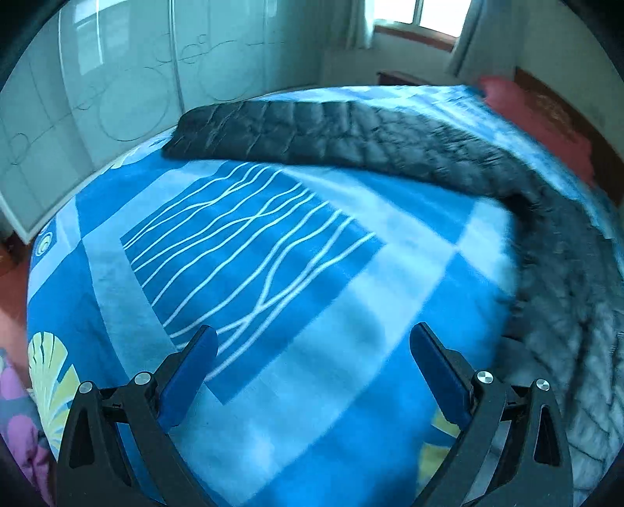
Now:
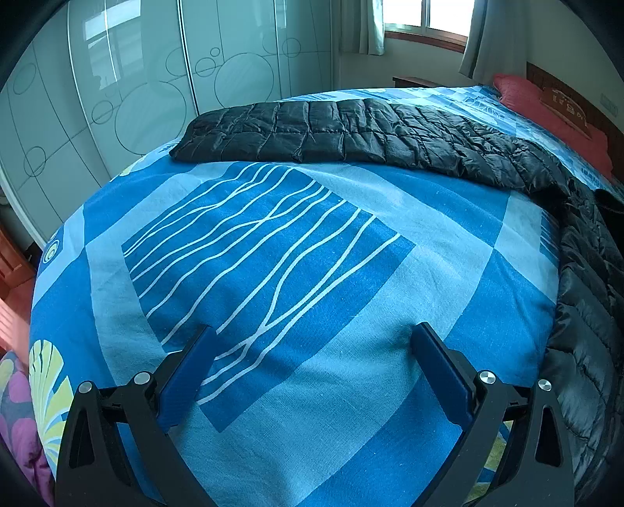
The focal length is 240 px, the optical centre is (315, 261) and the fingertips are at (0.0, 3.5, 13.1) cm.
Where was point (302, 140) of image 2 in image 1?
[289, 143]
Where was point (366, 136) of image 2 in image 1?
[347, 141]
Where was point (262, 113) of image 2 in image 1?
[251, 112]
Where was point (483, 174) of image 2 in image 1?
[452, 181]
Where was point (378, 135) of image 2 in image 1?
[358, 140]
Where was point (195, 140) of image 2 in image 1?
[187, 137]
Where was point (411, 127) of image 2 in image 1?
[390, 132]
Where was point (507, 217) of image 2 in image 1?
[471, 221]
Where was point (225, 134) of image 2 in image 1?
[216, 133]
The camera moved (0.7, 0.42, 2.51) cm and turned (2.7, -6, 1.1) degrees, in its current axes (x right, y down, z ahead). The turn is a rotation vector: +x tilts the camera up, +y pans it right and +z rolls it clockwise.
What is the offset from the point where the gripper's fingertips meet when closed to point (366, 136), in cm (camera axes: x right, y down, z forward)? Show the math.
Match in image 1: (347, 141)
Lens distortion: too large to triangulate
Estimated depth: about 21.1 cm
Right of the camera: about 5.0 cm
Down from the camera: about -12.4 cm
From the fingertips = (right, down, depth) - fingertips = (5.0, -12.4, 21.1) - (0.0, 3.5, 13.1) = (5.0, -15.9, 8.0) cm
Between the fingers? no
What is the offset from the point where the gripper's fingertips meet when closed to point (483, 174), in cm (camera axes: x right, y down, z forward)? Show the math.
Match in image 1: (452, 181)
Lens distortion: too large to triangulate
Estimated depth: about 17.9 cm
Right of the camera: about 16.3 cm
Down from the camera: about -8.3 cm
From the fingertips = (right, down, depth) - fingertips = (16.3, -8.3, 17.9) - (0.0, 3.5, 13.1) = (16.3, -11.8, 4.8) cm
Between the fingers? no
